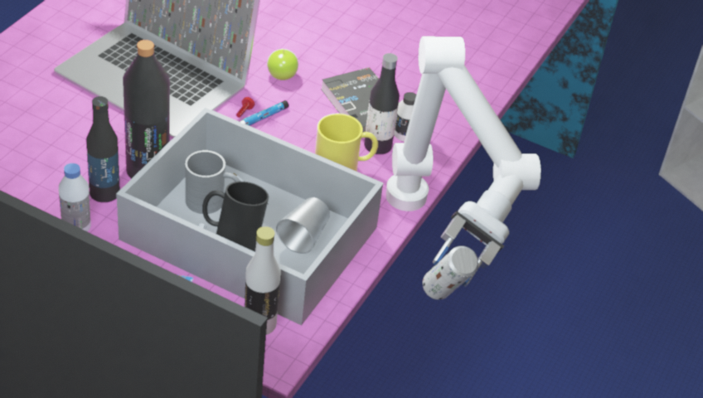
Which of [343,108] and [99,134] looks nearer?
[99,134]

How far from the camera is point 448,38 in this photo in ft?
7.474

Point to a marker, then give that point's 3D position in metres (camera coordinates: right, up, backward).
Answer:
(265, 113), at (-0.181, 0.181, -2.773)

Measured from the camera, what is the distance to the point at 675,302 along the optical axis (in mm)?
3558

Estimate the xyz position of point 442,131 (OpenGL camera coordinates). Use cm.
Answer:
(19.4, 14.5, -280.8)

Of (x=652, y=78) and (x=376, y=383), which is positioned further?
(x=652, y=78)

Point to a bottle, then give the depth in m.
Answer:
(383,107), 2.647 m

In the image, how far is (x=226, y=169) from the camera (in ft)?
8.710

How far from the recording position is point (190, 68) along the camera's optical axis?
2.866 metres

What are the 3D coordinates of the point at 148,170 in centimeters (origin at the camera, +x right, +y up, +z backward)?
(-38.1, 5.4, -246.6)

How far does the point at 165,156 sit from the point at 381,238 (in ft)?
1.465

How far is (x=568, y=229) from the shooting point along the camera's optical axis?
372.9 cm

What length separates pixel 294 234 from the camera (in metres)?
2.522

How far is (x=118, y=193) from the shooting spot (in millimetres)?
2408

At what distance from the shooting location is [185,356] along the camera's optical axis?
6.888ft

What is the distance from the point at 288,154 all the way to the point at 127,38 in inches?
23.30

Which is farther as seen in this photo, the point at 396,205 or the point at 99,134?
the point at 396,205

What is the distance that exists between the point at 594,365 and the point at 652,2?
1723 mm

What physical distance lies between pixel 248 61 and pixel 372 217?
0.512m
